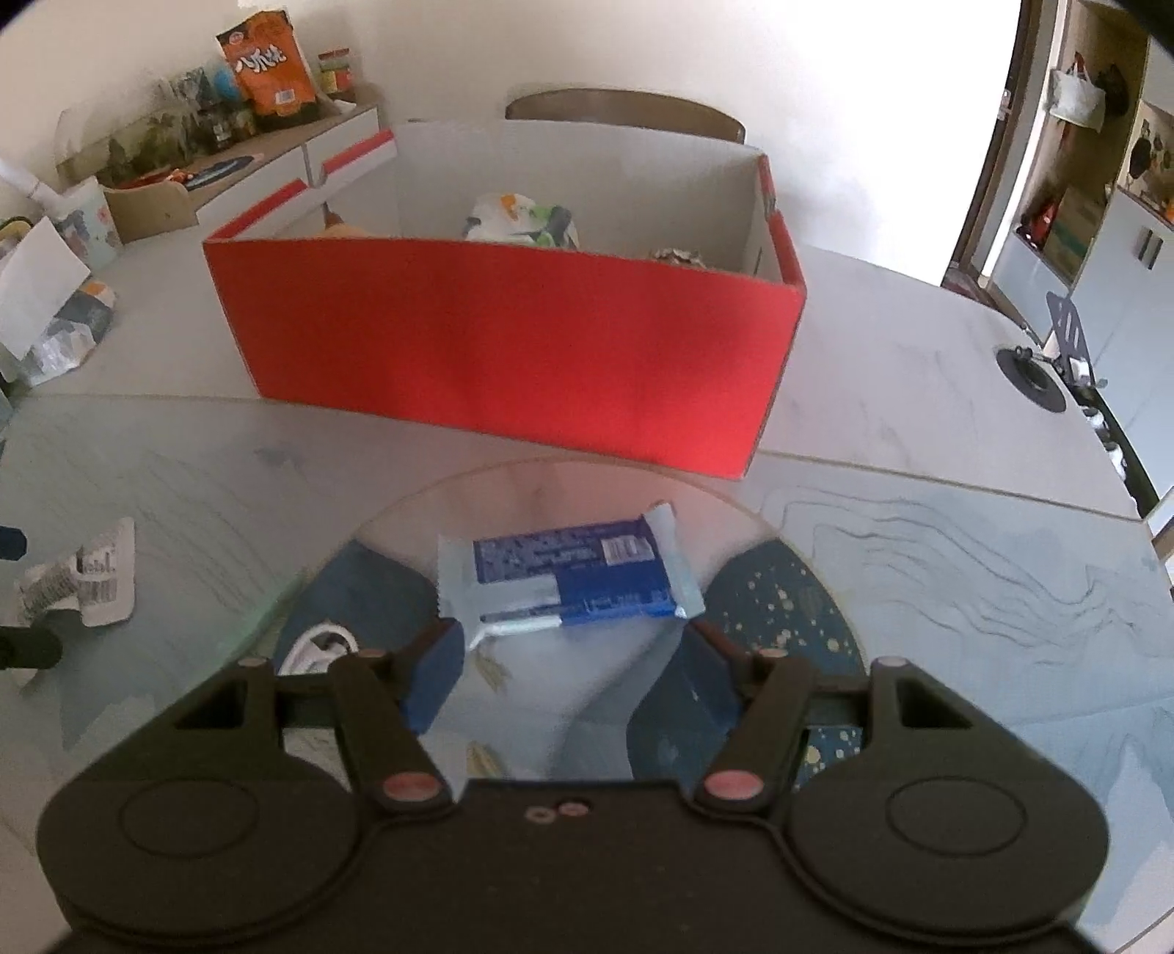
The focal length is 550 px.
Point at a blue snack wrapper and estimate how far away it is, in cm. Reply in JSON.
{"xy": [625, 568], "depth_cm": 20.9}
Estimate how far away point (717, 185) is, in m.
0.319
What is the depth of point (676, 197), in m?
0.333
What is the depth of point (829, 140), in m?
0.826
